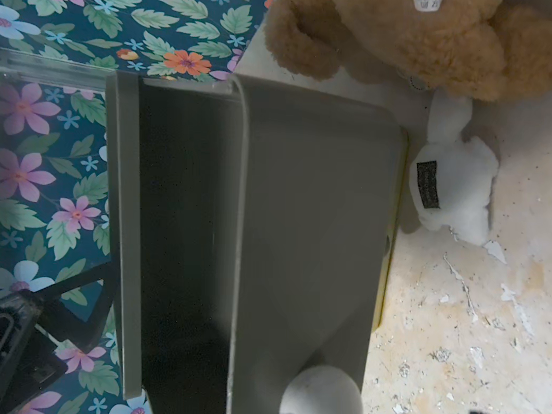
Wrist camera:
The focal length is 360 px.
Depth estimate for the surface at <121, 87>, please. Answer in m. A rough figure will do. 0.23 m.
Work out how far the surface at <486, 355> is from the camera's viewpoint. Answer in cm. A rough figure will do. 23 cm.
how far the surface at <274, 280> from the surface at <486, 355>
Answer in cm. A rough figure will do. 21 cm.
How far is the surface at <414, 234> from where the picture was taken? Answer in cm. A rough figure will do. 30 cm.
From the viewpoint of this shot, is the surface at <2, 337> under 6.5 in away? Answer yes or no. No.
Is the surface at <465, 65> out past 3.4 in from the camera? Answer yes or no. Yes.
